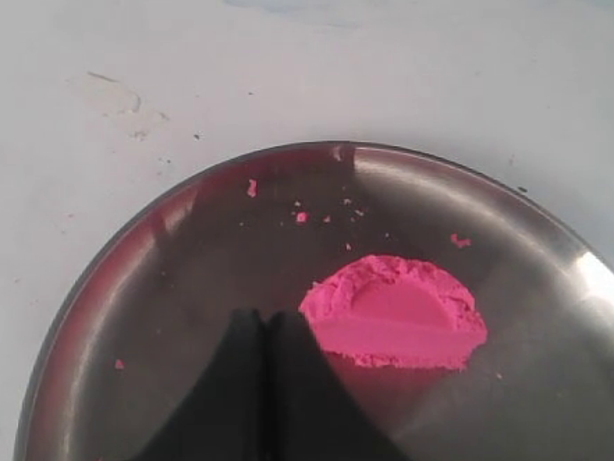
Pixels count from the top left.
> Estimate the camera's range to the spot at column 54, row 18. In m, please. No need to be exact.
0.35 m
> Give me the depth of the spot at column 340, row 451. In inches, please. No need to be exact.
3 in
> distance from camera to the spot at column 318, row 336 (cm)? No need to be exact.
27 cm
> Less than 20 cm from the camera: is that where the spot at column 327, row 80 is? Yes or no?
no
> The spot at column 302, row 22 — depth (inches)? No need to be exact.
15 in
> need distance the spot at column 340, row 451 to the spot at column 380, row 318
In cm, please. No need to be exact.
19 cm
